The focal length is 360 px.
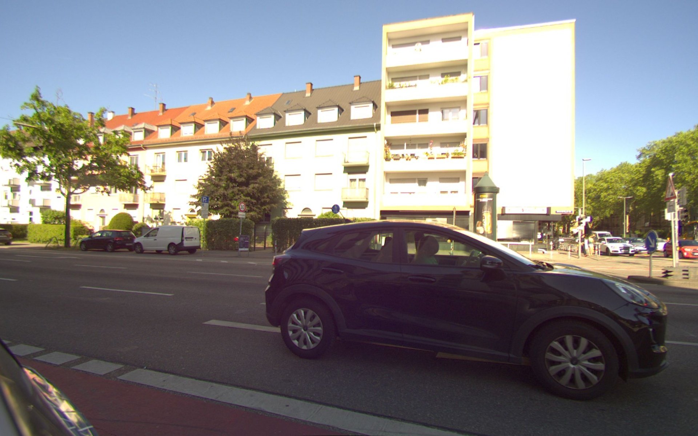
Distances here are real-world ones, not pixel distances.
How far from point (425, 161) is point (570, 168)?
1129 centimetres

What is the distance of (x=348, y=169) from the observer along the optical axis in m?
31.3

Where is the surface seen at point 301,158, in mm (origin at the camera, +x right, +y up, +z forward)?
(-3870, 5112, 33063)

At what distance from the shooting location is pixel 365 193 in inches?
1177

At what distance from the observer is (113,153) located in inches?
1031

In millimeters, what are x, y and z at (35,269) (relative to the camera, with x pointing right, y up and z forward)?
(-10997, -1835, 12955)

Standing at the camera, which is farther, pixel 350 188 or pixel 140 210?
pixel 140 210

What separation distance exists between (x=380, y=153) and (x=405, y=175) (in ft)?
9.11

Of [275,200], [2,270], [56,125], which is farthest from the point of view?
[275,200]

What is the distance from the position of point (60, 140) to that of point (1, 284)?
2178 centimetres

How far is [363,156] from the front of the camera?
102 feet

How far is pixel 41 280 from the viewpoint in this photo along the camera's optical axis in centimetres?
1026

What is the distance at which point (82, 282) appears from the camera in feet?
32.9

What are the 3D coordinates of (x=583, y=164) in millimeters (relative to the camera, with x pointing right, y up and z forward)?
(22158, 4733, 33471)

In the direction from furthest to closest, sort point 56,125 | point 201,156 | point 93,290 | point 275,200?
point 201,156 > point 275,200 > point 56,125 > point 93,290

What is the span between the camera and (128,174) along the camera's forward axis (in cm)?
2704

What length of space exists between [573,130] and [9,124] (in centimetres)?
4269

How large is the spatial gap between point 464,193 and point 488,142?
509 centimetres

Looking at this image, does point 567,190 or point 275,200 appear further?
point 275,200

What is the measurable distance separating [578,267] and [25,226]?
5250cm

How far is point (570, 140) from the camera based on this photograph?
28491 millimetres

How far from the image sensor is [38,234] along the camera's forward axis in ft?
111

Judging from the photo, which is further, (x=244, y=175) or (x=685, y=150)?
(x=685, y=150)
